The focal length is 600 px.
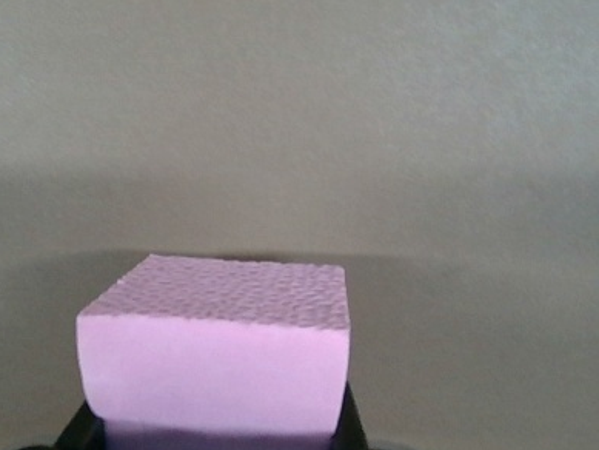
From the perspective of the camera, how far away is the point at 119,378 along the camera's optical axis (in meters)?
0.125

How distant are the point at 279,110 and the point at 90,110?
0.069 m

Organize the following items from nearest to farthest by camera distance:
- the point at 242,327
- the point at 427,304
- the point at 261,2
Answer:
1. the point at 242,327
2. the point at 261,2
3. the point at 427,304

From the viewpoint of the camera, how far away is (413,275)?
0.228 meters

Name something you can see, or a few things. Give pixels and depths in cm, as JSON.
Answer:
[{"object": "pink cube", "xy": [216, 347], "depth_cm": 12.1}]

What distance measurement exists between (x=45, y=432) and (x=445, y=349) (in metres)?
0.158

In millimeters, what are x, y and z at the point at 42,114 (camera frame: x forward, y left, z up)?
(210, 94, 40)

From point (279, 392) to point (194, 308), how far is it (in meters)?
0.025

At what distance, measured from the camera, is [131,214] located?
21.7 centimetres

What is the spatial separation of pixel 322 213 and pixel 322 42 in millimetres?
62

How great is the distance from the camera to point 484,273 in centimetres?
23.0

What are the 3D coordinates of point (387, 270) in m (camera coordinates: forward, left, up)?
(0.227, -0.033, -0.017)

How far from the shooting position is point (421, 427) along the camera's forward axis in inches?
9.35

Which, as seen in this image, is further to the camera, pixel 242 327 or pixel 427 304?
pixel 427 304

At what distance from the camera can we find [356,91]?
0.217m

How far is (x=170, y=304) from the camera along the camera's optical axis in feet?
0.430

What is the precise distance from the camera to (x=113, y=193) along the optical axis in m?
0.216

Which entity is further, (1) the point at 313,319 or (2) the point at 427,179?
(2) the point at 427,179
